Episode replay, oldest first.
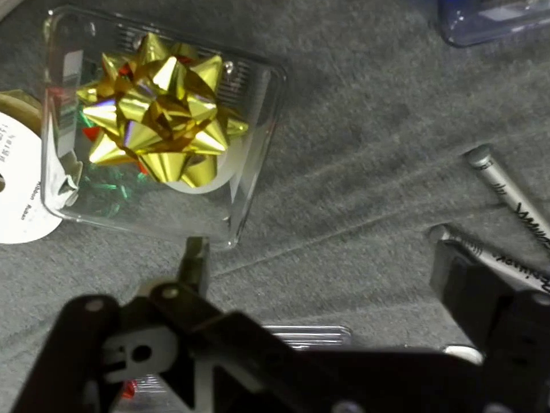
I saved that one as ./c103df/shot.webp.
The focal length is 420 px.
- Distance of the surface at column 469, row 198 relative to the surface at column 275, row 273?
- The Euclidean distance from the surface at column 275, row 273 to the surface at column 469, row 198 measures 151 mm.
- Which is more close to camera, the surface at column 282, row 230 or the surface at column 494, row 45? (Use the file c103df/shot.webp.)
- The nearer to the camera, of the surface at column 282, row 230 and the surface at column 494, row 45, is the surface at column 494, row 45.
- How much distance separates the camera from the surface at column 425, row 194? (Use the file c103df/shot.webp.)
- The surface at column 425, row 194 sits 299 mm from the camera.
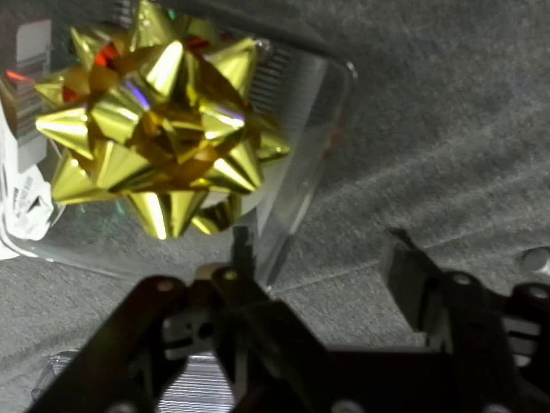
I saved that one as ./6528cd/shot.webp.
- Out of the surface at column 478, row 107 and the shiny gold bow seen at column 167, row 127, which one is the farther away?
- Ranking the surface at column 478, row 107 and the shiny gold bow seen at column 167, row 127 by depth, the farther comes out as the surface at column 478, row 107.
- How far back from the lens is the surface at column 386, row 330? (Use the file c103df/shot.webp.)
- From where the picture was taken, the surface at column 386, row 330 is about 385 mm away.
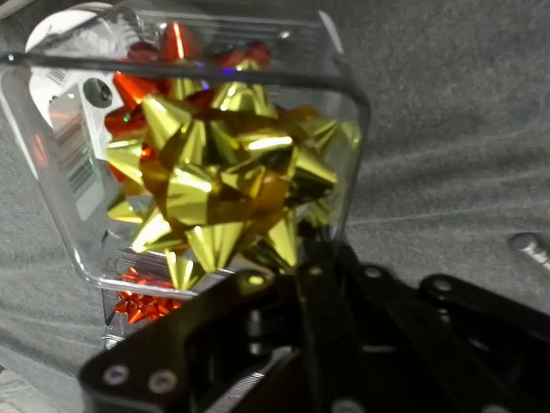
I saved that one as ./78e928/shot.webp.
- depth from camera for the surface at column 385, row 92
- The surface at column 385, row 92 appears at a camera distance of 259 mm.
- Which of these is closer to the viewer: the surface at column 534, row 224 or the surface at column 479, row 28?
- Comparing the surface at column 534, row 224 with the surface at column 479, row 28, the nearer to the camera is the surface at column 479, row 28.
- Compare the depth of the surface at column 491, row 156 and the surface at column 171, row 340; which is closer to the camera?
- When the surface at column 491, row 156 and the surface at column 171, row 340 are compared by distance to the camera, the closer is the surface at column 171, row 340.
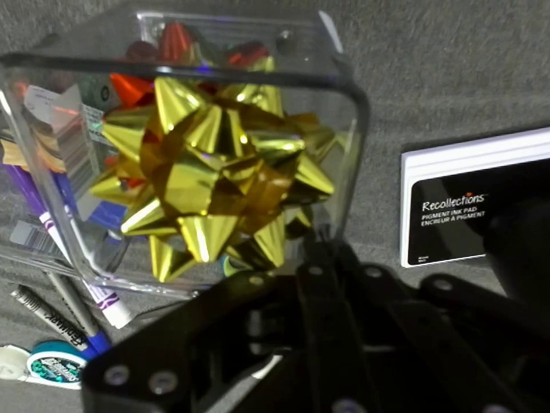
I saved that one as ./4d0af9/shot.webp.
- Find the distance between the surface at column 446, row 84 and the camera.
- The z-distance from the camera to the surface at column 446, row 84 is 304 mm.
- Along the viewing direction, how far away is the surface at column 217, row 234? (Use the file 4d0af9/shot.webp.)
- The depth of the surface at column 217, row 234 is 131 mm.
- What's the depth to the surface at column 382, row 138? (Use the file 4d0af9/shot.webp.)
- The camera sees the surface at column 382, row 138 at a depth of 332 mm.
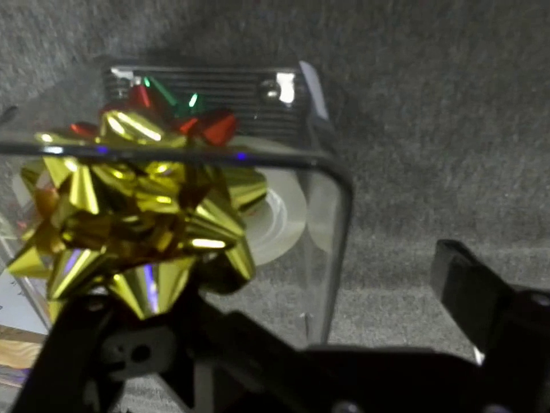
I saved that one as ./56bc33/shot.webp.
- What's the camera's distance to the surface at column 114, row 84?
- The depth of the surface at column 114, row 84 is 167 mm.
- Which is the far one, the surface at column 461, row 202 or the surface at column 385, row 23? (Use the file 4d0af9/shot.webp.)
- For the surface at column 461, row 202 versus the surface at column 385, row 23, the deeper object is the surface at column 461, row 202.
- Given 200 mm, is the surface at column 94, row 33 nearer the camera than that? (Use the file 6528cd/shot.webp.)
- Yep
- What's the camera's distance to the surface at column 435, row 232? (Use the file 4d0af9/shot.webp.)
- The camera is separated from the surface at column 435, row 232 by 392 mm.
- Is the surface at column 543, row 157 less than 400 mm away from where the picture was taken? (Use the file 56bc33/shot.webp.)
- Yep
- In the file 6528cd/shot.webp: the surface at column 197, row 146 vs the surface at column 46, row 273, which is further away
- Of the surface at column 197, row 146 and the surface at column 46, row 273, the one sitting further away is the surface at column 46, row 273.
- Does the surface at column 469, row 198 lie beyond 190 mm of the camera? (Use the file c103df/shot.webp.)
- Yep
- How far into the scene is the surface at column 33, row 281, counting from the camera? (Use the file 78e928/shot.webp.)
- The surface at column 33, row 281 sits 427 mm from the camera.
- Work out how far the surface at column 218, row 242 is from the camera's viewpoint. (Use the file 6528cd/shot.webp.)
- The distance from the camera to the surface at column 218, row 242 comes out to 243 mm.
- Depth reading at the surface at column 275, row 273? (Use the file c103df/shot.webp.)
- The distance between the lens and the surface at column 275, row 273 is 337 mm.
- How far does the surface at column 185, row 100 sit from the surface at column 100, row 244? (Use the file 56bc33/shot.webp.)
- Measured in 3D, the distance from the surface at column 100, row 244 to the surface at column 185, row 100 is 85 mm.
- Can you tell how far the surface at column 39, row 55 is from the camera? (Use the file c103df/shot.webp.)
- Relative to the camera, the surface at column 39, row 55 sits at a depth of 239 mm.
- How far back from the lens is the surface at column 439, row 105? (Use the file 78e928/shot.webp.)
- Looking through the camera, the surface at column 439, row 105 is about 259 mm away.
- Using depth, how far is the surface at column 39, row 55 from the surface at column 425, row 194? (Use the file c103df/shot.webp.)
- A string stretched from the surface at column 39, row 55 to the surface at column 425, row 194 would measure 262 mm.
